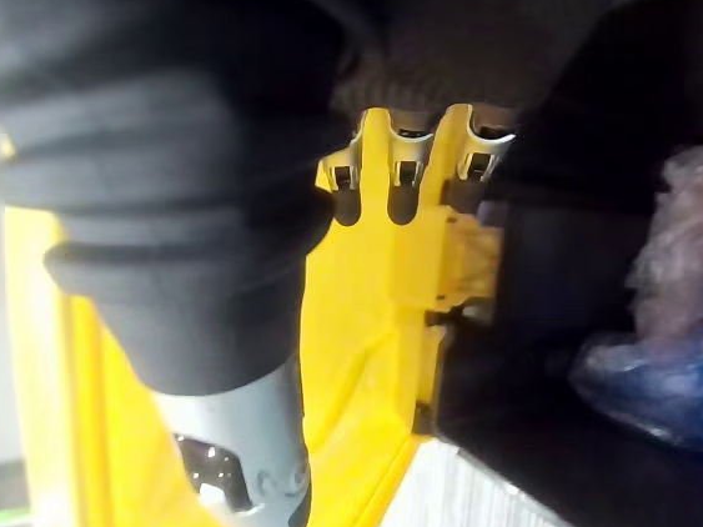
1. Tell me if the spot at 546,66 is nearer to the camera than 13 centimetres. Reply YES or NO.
YES.
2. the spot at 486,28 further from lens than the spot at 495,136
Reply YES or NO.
NO.
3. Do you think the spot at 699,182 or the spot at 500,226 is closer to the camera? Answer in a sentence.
The nearer one is the spot at 500,226.
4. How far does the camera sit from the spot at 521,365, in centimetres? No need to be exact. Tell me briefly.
Close to 38 centimetres.
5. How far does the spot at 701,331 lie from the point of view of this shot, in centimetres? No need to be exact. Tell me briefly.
Close to 35 centimetres.
